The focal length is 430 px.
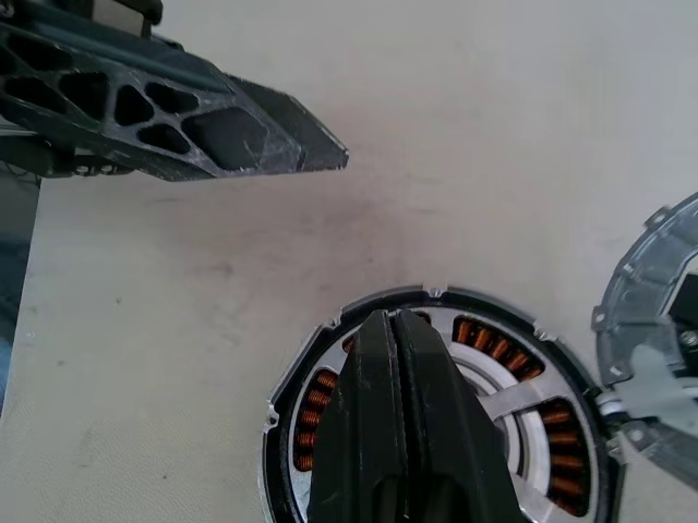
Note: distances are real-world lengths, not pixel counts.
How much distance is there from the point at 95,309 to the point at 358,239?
0.119m

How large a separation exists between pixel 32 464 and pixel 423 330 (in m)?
0.153

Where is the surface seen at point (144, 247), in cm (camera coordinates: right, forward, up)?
(-9.6, 20.5, 0.6)

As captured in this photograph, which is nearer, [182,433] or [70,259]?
[182,433]

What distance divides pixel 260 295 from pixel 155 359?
0.047 metres

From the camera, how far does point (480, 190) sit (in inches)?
8.14

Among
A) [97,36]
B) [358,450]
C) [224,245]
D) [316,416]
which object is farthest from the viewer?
[224,245]

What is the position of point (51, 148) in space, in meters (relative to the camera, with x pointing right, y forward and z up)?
(-0.078, 0.113, 0.029)

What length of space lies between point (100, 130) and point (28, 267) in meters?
0.154

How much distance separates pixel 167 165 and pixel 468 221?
13.7cm

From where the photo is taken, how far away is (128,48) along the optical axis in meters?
0.085

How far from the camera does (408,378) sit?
0.072 metres

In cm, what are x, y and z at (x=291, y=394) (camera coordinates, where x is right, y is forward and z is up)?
(-1.6, 12.4, -3.9)

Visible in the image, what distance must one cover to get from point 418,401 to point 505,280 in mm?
120

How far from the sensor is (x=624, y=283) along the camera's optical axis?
4.92 inches

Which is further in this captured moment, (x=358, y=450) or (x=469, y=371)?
(x=469, y=371)

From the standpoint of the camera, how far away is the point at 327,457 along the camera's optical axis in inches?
2.52

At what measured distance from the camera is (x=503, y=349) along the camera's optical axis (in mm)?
129

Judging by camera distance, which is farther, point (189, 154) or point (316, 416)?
point (316, 416)

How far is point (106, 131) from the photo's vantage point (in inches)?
3.49

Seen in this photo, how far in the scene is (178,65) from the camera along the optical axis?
86mm

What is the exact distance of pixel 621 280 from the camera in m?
0.126

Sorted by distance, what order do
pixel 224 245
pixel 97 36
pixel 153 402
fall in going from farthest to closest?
pixel 224 245, pixel 153 402, pixel 97 36
